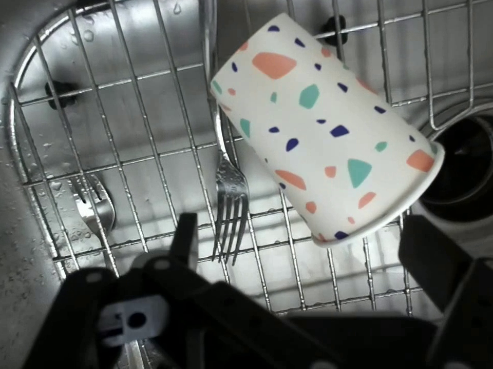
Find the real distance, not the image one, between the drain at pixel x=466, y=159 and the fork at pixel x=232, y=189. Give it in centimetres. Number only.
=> 22.3
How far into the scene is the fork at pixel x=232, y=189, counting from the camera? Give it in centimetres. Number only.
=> 26.9
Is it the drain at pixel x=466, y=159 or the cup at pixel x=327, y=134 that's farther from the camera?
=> drain
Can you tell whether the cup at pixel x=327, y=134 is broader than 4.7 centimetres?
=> yep
